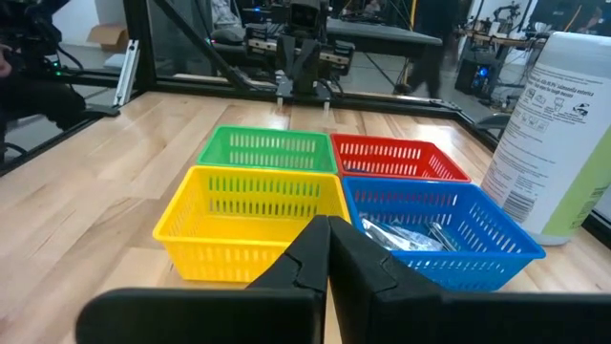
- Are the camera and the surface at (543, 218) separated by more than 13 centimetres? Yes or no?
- Yes.
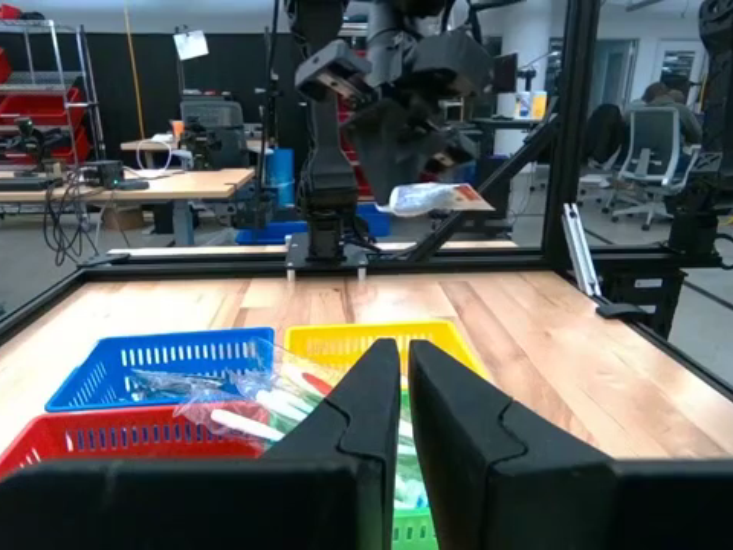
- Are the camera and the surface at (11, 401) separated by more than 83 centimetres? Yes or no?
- No.
